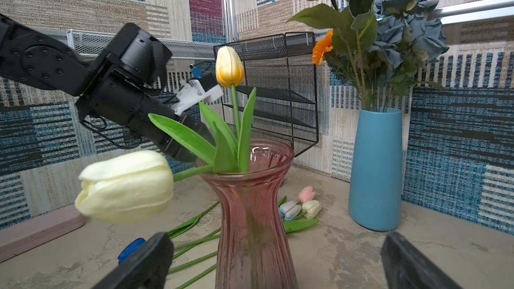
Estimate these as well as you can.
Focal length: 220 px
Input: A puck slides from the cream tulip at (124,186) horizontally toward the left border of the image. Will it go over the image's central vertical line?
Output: no
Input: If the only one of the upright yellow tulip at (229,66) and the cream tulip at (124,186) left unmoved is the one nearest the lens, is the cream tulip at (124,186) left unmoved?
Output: yes
